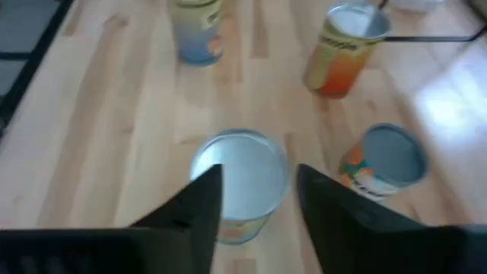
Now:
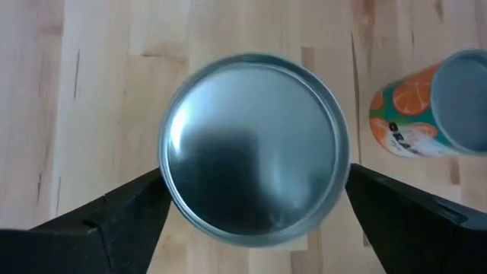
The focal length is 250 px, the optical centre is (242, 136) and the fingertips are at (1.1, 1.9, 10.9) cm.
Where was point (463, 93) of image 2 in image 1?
[384, 149]
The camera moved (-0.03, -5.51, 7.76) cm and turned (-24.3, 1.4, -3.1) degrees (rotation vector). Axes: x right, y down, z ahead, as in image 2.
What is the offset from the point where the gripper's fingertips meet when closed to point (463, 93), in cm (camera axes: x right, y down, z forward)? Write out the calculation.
Same point in image 1: (384, 149)
Lens distortion: small
Without the rotation = (384, 149) rotated by (24.3, -1.4, 3.1) degrees = (387, 47)
Parallax in x = 387 - 463 = -76 px
Pixels from centre = 387 - 242 = 145 px
Depth = (focal length × move right - pixels from centre × move ahead) / parallax = (250 × (-0.03) - 145 × 7.76) / (-76) = (-7.5 - 1125.2) / (-76) = -1132.7 / (-76) = 14.9 cm
Right of the camera = (x - centre x) × depth / focal length = (463 - 242) × 14.9 / 250 = 13.2 cm
Down from the camera = (y - centre y) × depth / focal length = (93 - 136) × 14.9 / 250 = -2.6 cm
Offset = (right, down, depth) - fingertips = (13.2, -2.6, 14.9) - (1.1, 1.9, 10.9) = (12.1, -4.5, 4.0) cm
Is that point where the fingertips would close? no
